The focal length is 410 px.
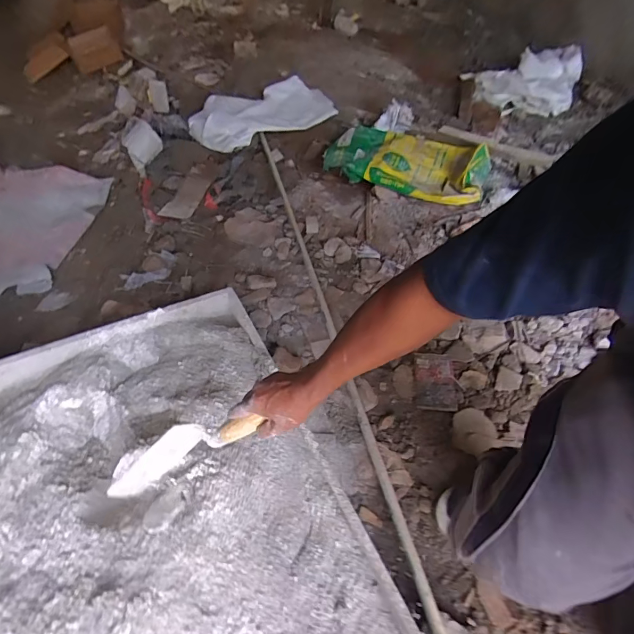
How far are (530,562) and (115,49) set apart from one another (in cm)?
257.0

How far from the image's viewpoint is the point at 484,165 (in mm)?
1506

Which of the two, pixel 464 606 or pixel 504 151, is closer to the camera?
pixel 464 606

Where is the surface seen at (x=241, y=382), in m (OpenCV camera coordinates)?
(-0.157, 0.138, 0.866)

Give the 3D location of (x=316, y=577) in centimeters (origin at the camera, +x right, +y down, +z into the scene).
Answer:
(0.0, 40.4, 63.0)

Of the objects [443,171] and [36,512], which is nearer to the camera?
[36,512]

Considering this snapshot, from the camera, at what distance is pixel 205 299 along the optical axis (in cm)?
98.6

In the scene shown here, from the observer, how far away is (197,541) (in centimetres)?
59.8

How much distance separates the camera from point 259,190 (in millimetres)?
1558

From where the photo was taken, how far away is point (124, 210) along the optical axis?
1.495m

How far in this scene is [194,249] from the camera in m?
1.350

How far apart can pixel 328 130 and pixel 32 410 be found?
1447 millimetres

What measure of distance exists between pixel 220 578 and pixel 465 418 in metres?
0.594

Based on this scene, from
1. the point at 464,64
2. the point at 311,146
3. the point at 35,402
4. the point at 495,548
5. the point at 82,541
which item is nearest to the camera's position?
the point at 495,548

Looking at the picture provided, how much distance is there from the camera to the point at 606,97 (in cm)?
168.8

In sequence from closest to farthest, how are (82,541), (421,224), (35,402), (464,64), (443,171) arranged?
(82,541) < (35,402) < (421,224) < (443,171) < (464,64)

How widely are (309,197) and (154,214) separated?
1.782 ft

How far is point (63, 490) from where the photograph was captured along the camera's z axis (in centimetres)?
71.3

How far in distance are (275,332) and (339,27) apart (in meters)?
2.116

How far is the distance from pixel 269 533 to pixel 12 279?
1.093m

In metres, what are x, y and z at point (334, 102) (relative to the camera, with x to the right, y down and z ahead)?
(0.076, -0.918, 1.783)

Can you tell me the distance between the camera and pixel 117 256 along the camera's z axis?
1357 mm
